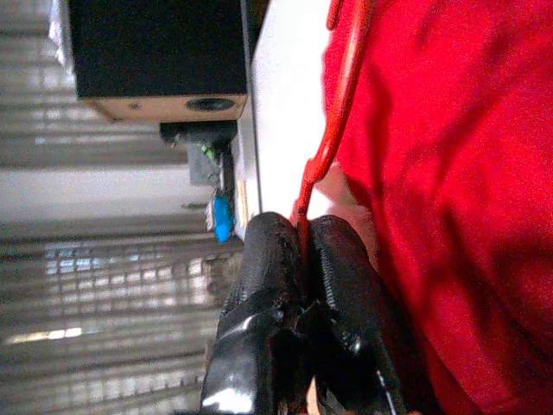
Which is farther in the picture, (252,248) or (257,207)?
(257,207)

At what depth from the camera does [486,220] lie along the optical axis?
9.9 cm

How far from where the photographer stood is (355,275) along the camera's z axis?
6.7cm

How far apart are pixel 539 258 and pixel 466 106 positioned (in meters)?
0.05

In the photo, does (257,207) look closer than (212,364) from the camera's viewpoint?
No

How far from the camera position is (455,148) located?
4.44 inches

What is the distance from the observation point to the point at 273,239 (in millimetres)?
75

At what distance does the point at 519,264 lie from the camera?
91 millimetres

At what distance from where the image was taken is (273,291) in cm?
6.2

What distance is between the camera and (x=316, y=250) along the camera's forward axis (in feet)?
0.25

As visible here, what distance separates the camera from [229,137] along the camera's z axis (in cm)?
101.8

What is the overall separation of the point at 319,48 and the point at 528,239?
203mm

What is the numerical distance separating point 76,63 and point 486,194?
80.1 centimetres

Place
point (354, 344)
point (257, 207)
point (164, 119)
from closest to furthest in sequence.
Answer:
point (354, 344)
point (257, 207)
point (164, 119)

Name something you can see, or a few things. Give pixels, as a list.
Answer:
- red hanger (333, 130)
- red cloth (449, 174)

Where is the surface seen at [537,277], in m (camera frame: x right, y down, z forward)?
(0.066, 0.019, 0.087)

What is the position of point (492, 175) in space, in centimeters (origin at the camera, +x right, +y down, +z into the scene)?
(6.2, -0.8, 9.8)
